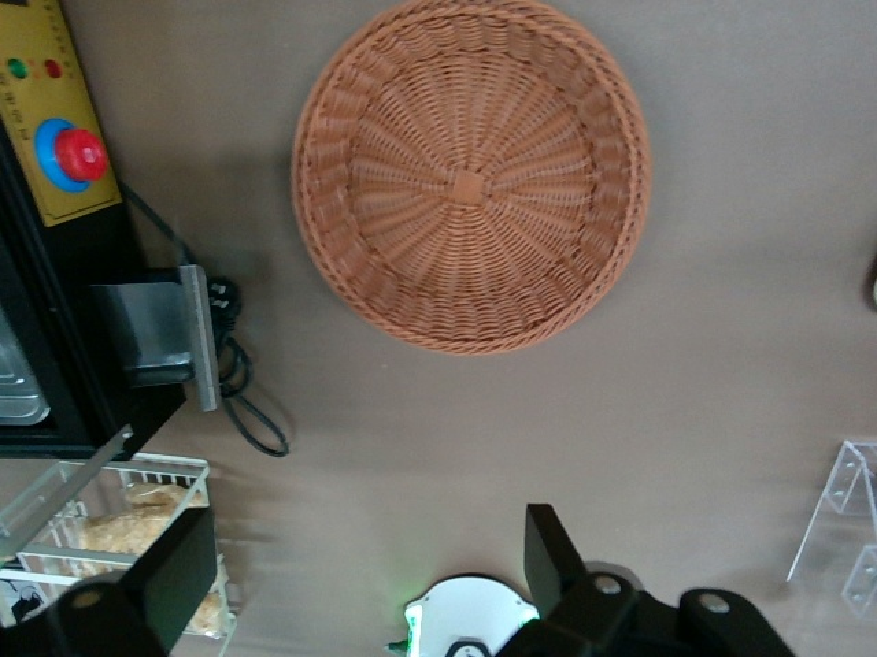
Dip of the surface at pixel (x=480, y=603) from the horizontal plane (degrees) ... 7
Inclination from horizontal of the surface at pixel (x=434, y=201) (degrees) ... 1
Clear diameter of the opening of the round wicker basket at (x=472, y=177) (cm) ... 28
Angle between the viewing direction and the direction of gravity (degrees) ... 26
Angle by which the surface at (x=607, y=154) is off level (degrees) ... 57
